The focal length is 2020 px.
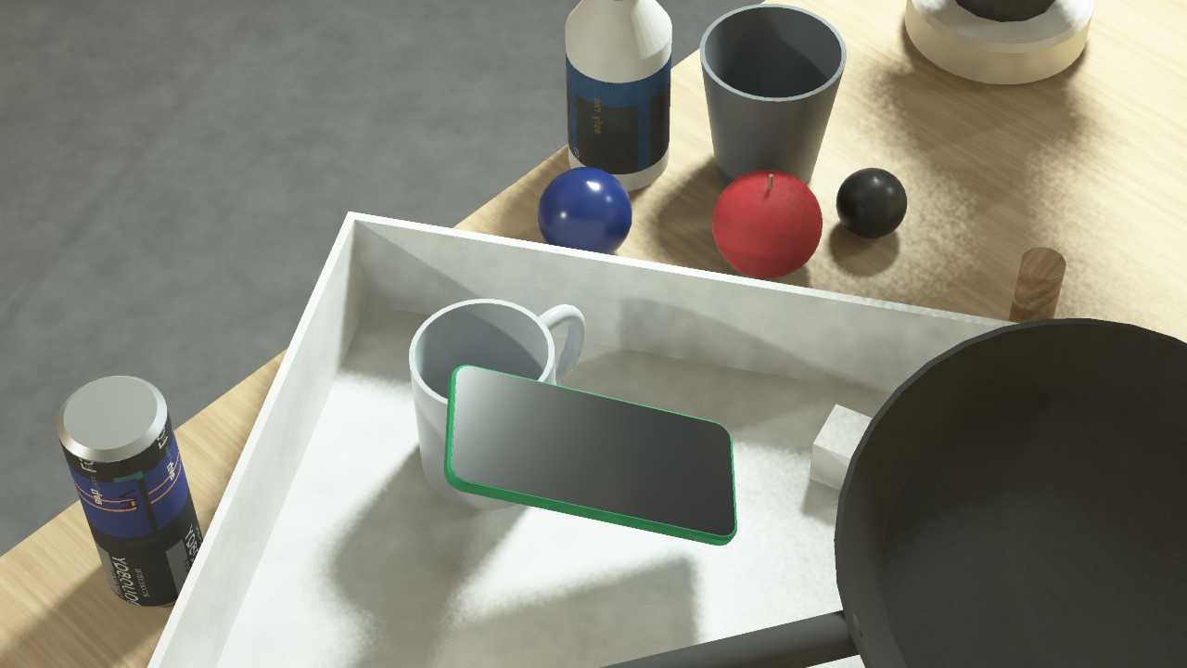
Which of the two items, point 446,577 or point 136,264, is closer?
point 446,577

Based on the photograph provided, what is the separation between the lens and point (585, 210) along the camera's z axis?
1.176 metres

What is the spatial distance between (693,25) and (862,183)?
1543 mm

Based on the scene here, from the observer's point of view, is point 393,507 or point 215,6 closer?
point 393,507

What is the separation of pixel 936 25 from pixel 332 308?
0.450 meters

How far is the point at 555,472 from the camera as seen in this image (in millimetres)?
1000

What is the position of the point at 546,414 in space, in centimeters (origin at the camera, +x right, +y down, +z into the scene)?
(-2.4, 4.1, 102.0)

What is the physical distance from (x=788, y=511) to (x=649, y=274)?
15.1 centimetres

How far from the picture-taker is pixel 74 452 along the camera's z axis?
3.158ft

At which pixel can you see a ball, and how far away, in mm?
[871, 203], 1197 mm

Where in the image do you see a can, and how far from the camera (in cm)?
[132,487], 97.8 cm

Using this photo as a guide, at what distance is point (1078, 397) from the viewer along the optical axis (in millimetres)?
1002

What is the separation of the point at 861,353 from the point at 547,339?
18.5cm

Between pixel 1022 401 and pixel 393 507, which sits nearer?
pixel 1022 401

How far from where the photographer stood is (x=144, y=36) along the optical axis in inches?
106.55

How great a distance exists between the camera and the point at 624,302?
3.735 feet

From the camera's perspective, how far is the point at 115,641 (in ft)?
3.433

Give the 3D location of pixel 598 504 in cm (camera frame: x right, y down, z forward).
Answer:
(0.3, 8.4, 99.7)

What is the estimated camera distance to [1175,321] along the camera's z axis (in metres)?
1.182
